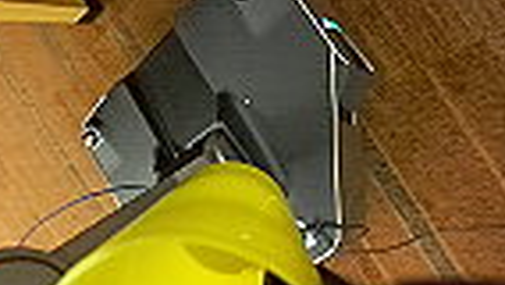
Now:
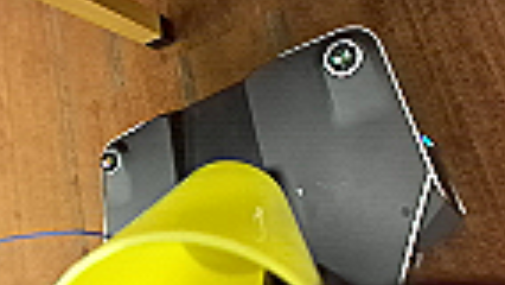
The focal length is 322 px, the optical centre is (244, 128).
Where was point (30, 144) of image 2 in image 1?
[16, 154]
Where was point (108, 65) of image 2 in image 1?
[52, 55]
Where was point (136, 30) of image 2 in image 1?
[62, 12]
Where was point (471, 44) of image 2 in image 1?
out of view
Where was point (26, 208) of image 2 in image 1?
[42, 208]
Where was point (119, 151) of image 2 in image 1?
[95, 126]
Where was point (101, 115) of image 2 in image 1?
[67, 103]
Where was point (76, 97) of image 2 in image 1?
[37, 96]
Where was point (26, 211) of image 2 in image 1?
[42, 211]
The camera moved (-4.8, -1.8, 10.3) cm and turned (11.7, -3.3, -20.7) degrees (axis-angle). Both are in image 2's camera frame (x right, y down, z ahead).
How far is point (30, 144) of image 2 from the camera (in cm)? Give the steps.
Match in image 1: (16, 154)
Lens distortion: small
Corrected for the turn = (16, 154) rotated by (-11.7, 3.3, 20.7) degrees = (34, 140)
Disparity in x = 34 - 30 = 4 px, too small to triangulate
Estimated depth ≈ 141.6 cm
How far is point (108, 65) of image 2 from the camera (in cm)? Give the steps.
Match in image 1: (52, 55)
Lens distortion: small
Corrected for the turn = (52, 55) rotated by (-11.7, 3.3, 20.7) degrees = (107, 67)
Disparity in y = 67 - 65 = 2 px, too small to triangulate
Estimated depth ≈ 117.7 cm
